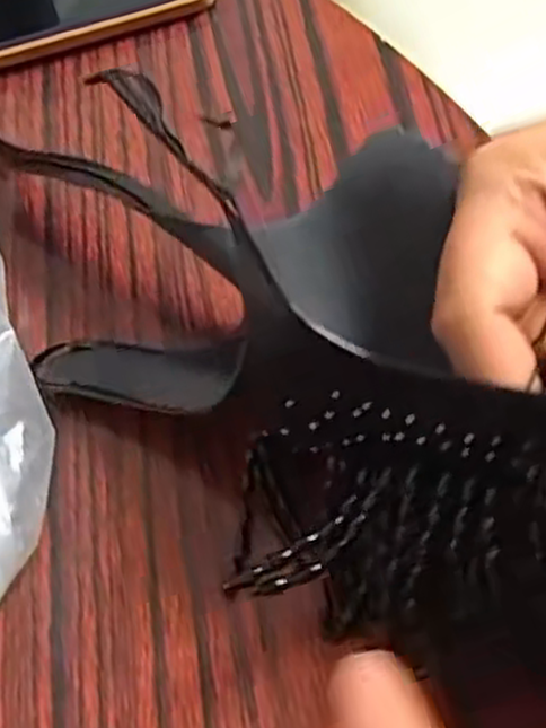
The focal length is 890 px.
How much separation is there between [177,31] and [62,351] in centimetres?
15.7

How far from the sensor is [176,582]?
0.26m

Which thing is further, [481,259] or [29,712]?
[29,712]

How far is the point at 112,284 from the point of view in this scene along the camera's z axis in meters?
0.31

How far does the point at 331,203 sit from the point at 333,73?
110 mm

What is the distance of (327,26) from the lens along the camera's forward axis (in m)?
0.36

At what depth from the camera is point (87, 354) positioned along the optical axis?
29.2 centimetres

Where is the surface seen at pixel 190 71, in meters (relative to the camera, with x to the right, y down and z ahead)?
(-0.035, -0.122, 0.354)

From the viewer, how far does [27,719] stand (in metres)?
0.25

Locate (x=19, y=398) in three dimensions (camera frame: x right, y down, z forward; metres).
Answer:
(-0.072, 0.009, 0.256)

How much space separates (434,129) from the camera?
0.33 meters

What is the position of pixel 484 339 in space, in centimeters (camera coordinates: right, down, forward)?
(4.9, -0.7, 20.8)

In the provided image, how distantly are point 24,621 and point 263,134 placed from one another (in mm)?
187

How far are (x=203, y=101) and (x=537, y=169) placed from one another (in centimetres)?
17.2

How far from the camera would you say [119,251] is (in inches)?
12.24

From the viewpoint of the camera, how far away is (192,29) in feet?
1.22

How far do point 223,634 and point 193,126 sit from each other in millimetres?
181

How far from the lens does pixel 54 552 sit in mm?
268

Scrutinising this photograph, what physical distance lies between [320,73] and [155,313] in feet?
0.41
